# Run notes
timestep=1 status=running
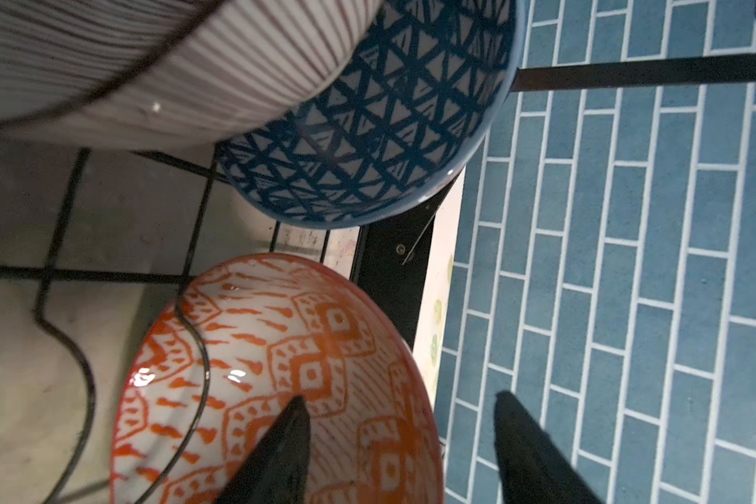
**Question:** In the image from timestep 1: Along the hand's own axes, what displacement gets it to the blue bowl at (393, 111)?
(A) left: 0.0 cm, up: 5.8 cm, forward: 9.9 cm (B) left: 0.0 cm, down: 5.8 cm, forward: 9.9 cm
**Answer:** A

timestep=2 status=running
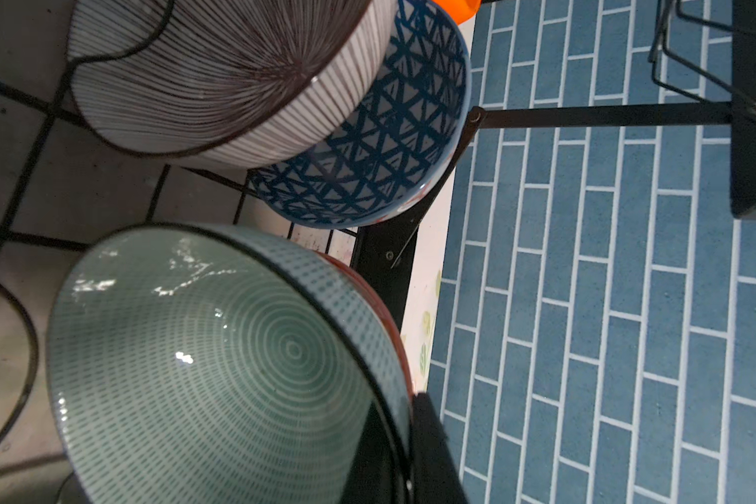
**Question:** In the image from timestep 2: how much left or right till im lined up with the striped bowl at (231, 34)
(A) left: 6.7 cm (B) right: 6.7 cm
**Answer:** A

